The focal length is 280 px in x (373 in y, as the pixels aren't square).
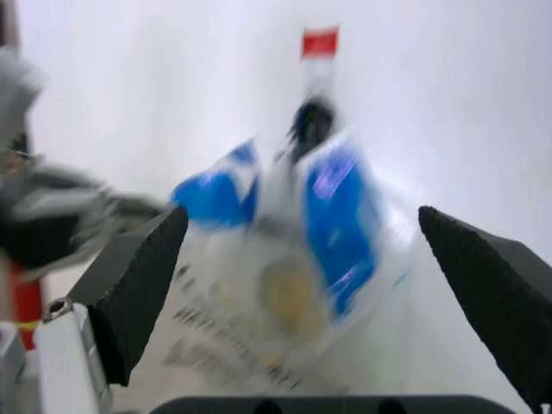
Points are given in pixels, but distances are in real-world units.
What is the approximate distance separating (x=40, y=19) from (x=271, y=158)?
65.6cm

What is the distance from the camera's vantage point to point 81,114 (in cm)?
63.8

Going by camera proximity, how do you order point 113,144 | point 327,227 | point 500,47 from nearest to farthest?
point 327,227 < point 500,47 < point 113,144

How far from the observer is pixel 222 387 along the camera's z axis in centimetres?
52.0

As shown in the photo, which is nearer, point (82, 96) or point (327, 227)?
point (327, 227)

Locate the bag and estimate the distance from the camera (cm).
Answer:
(285, 250), 43.4 cm

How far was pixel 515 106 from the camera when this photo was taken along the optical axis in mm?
303

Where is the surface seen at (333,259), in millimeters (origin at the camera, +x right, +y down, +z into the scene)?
(50, 32, 236)

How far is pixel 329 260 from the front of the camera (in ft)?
0.78

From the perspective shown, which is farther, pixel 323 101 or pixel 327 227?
pixel 323 101

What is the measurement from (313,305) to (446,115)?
251 mm

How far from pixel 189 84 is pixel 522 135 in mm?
471

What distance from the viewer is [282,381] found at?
458 mm

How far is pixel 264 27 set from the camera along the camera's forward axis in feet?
1.37

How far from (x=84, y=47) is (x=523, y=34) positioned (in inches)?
29.54

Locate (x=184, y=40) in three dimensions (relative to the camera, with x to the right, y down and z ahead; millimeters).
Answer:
(-155, -217, 484)

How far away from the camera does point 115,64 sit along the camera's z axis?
1.858 feet

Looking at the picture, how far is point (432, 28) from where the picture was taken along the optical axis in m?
0.33
